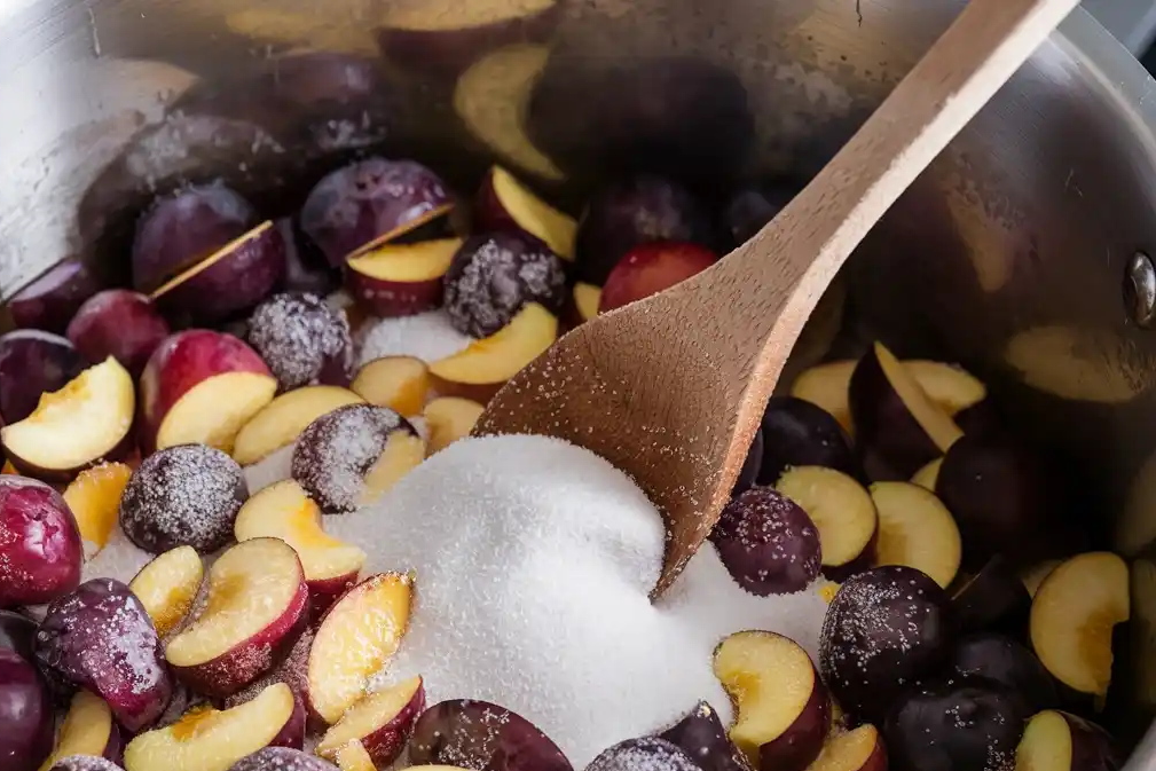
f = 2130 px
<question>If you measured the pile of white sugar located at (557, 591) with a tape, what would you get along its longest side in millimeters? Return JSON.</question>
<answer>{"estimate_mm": 117}</answer>
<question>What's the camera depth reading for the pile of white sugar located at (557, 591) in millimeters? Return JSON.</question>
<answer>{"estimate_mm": 485}</answer>
